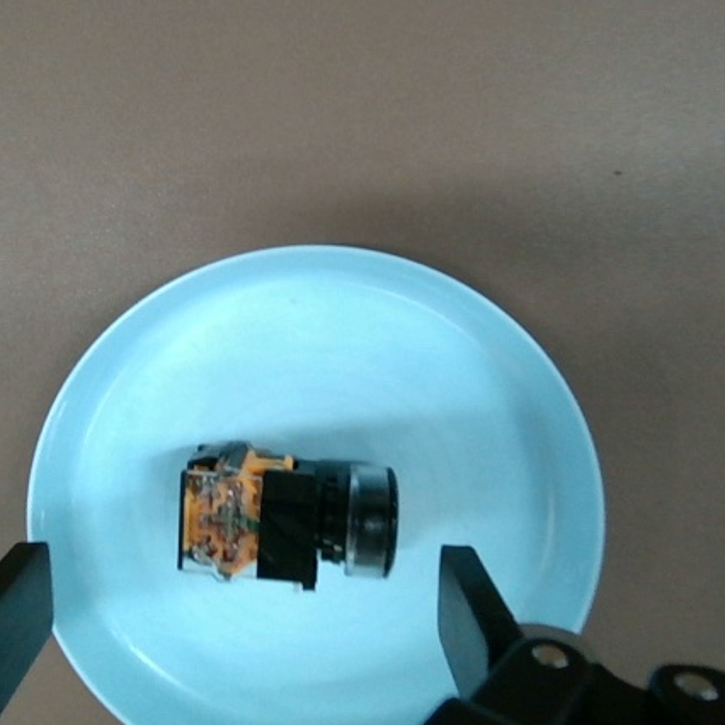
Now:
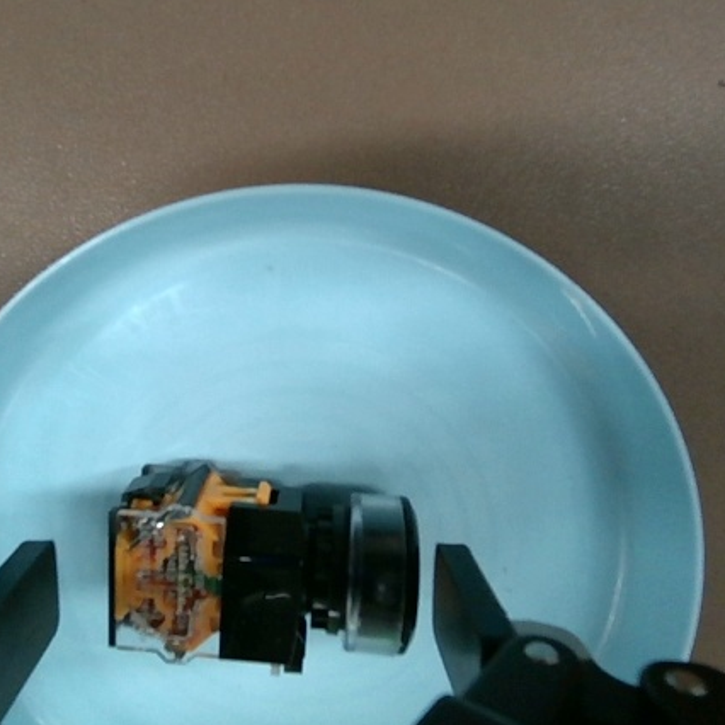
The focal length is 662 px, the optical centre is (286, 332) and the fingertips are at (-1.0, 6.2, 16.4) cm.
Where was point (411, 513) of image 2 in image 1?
[393, 478]
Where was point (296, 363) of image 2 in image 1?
[311, 370]
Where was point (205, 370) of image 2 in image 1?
[244, 374]
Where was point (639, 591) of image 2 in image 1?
[562, 540]
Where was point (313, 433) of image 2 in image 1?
[323, 420]
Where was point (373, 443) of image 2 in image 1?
[366, 428]
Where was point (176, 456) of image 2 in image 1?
[222, 438]
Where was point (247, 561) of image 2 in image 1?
[277, 509]
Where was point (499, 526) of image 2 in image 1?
[460, 491]
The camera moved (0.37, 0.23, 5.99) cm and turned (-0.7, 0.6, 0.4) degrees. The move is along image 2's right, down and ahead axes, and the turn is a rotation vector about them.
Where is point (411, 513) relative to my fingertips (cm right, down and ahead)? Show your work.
Match in image 1: (393, 478)
Lens distortion: small
Without the rotation = (393, 478) rotated by (0.7, -0.6, -0.4) degrees = (387, 469)
Parallax in y = 469 - 513 = -44 px
Pixels from centre = 469 - 332 = 137 px
Depth = (focal length × move down - pixels from centre × move ahead) / parallax = (662 × 0.23 - 137 × 5.99) / (-44) = (152.26 - 820.63) / (-44) = -668.37 / (-44) = 15.2 cm
Right of the camera = (x - centre x) × depth / focal length = (411 - 286) × 15.2 / 662 = 2.9 cm
Down from the camera = (y - centre y) × depth / focal length = (513 - 332) × 15.2 / 662 = 4.2 cm
Offset = (right, down, depth) - fingertips = (2.9, 4.2, 15.2) - (-1.0, 6.2, 16.4) = (3.9, -2.0, -1.2) cm
Between the fingers? no
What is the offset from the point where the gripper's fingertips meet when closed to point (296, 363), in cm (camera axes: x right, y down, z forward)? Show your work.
Match in image 1: (311, 370)
Lens distortion: small
Without the rotation = (311, 370) rotated by (0.7, -0.6, -0.4) degrees = (304, 362)
Parallax in x = 304 - 296 = 8 px, too small to triangulate
Estimated depth ≈ 15.6 cm
Right of the camera = (x - centre x) × depth / focal length = (296 - 286) × 15.6 / 662 = 0.2 cm
Down from the camera = (y - centre y) × depth / focal length = (363 - 332) × 15.6 / 662 = 0.7 cm
Offset = (right, down, depth) - fingertips = (0.2, 0.7, 15.6) - (-1.0, 6.2, 16.4) = (1.2, -5.5, -0.8) cm
Between the fingers? no
